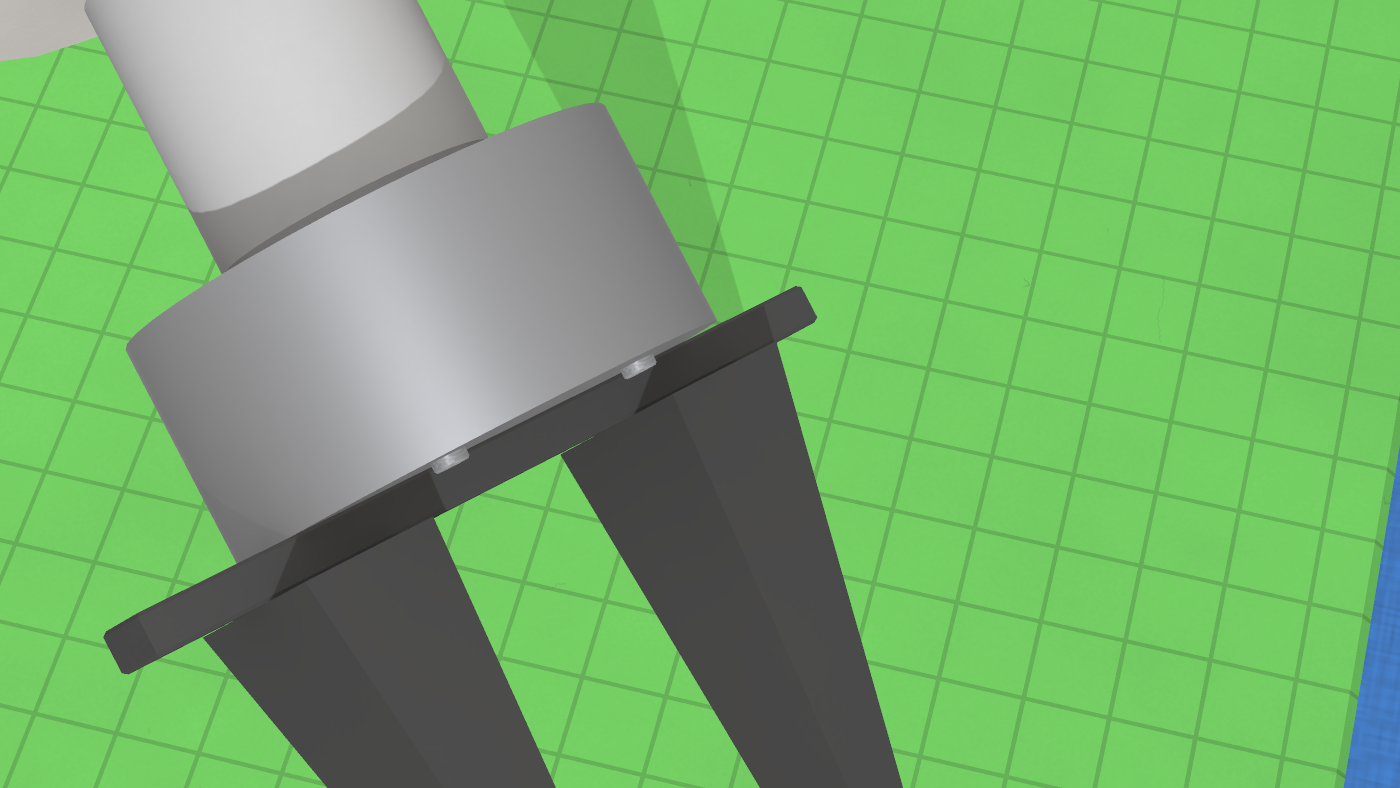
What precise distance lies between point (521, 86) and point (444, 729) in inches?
12.26

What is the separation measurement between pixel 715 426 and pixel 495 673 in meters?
0.051

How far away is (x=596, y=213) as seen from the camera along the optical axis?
14.95 inches

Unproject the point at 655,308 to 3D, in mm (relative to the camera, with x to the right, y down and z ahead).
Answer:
(-6, -11, 381)

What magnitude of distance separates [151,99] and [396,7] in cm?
3.4

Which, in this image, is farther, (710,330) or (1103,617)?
(1103,617)

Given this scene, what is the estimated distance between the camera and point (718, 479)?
0.406 m

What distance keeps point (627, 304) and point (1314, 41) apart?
1.085ft

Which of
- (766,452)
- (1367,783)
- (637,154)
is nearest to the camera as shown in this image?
(766,452)

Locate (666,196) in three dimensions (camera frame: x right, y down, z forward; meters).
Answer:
(-0.007, -0.043, 0.648)

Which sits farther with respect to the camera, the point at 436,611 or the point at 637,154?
the point at 637,154

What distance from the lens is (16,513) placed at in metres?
0.611

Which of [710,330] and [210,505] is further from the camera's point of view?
[710,330]

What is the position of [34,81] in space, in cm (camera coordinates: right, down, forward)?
(-14.8, -7.0, 66.4)

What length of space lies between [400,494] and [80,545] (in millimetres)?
239

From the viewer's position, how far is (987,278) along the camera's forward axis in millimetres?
637

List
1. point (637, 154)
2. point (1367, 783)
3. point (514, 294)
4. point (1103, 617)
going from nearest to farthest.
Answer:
point (514, 294), point (1103, 617), point (637, 154), point (1367, 783)

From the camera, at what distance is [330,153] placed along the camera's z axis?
1.253ft

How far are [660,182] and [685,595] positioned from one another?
9.57 inches

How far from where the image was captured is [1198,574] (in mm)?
602

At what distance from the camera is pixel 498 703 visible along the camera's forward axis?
1.236ft

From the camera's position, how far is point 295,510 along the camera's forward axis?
1.225 ft

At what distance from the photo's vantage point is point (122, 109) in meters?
0.660
